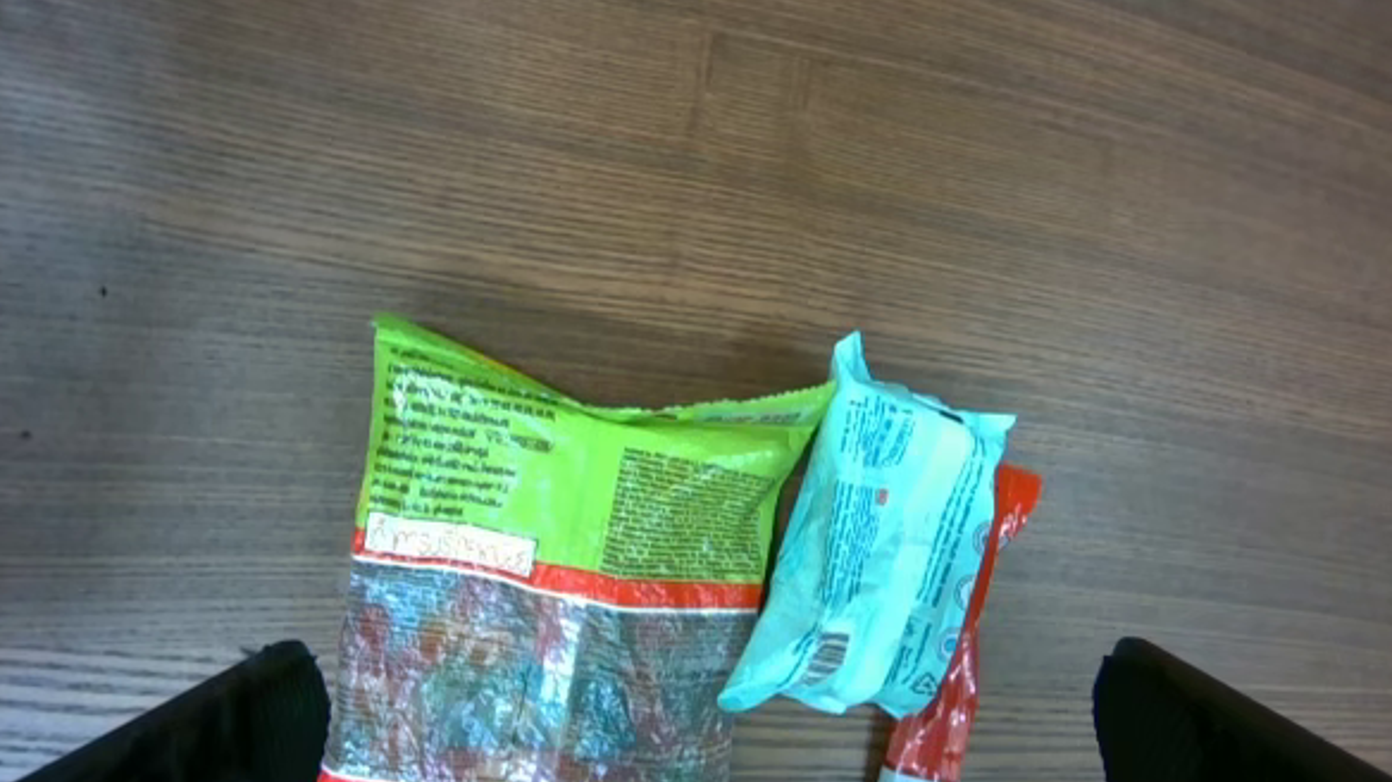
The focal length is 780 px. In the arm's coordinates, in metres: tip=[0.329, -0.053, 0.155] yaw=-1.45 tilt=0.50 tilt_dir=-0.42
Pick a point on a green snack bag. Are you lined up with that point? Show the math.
Green snack bag: pixel (561, 537)
Where the gripper would land: (587, 506)
Gap right in the picture ≈ -0.007 m
Gap up in the picture ≈ -0.009 m
Picture right, in the arm's axes = (cos(yaw), sin(yaw)) = (cos(-1.45), sin(-1.45)) = (0.121, -0.993)
Picture up, in the arm's axes = (-sin(yaw), cos(yaw)) = (0.993, 0.121)
Move = gap right * picture right + gap up * picture up = -0.007 * (0.121, -0.993) + (-0.009) * (0.993, 0.121) = (-0.010, 0.006) m
Target = tip + move = (0.329, -0.053) + (-0.010, 0.006) = (0.319, -0.047) m
Length of the move = sqrt((-0.010)^2 + 0.006^2) = 0.012 m
Lined up (within 0.02 m)? 0.012 < 0.02, so yes
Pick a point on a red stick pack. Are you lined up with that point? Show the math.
Red stick pack: pixel (928, 749)
Where the gripper would land: (587, 506)
Gap right in the picture ≈ 0.125 m
Gap up in the picture ≈ -0.097 m
Picture right, in the arm's axes = (cos(yaw), sin(yaw)) = (cos(-1.45), sin(-1.45)) = (0.121, -0.993)
Picture up, in the arm's axes = (-sin(yaw), cos(yaw)) = (0.993, 0.121)
Move = gap right * picture right + gap up * picture up = 0.125 * (0.121, -0.993) + (-0.097) * (0.993, 0.121) = (-0.081, -0.136) m
Target = tip + move = (0.329, -0.053) + (-0.081, -0.136) = (0.248, -0.189) m
Length of the move = sqrt((-0.081)^2 + (-0.136)^2) = 0.158 m
Lined up (within 0.02 m)? 0.158 >= 0.02, so no
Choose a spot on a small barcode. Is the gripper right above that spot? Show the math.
Small barcode: pixel (825, 659)
Where the gripper would land: (587, 506)
Gap right in the picture ≈ 0.074 m
Gap up in the picture ≈ -0.050 m
Picture right, in the arm's axes = (cos(yaw), sin(yaw)) = (cos(-1.45), sin(-1.45)) = (0.121, -0.993)
Picture up, in the arm's axes = (-sin(yaw), cos(yaw)) = (0.993, 0.121)
Move = gap right * picture right + gap up * picture up = 0.074 * (0.121, -0.993) + (-0.050) * (0.993, 0.121) = (-0.041, -0.080) m
Target = tip + move = (0.329, -0.053) + (-0.041, -0.080) = (0.288, -0.133) m
Length of the move = sqrt((-0.041)^2 + (-0.080)^2) = 0.090 m
Lined up (within 0.02 m)? 0.090 >= 0.02, so no
